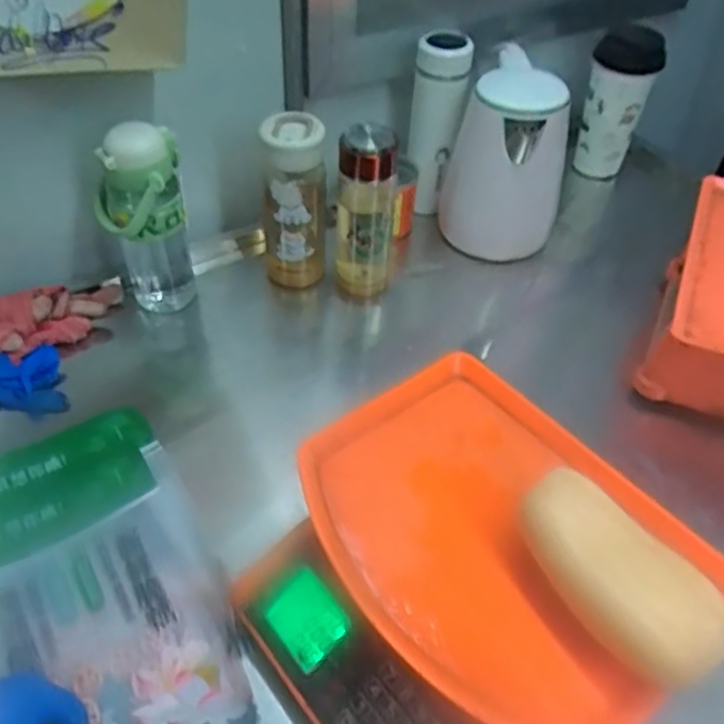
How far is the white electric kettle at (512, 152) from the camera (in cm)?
88.2
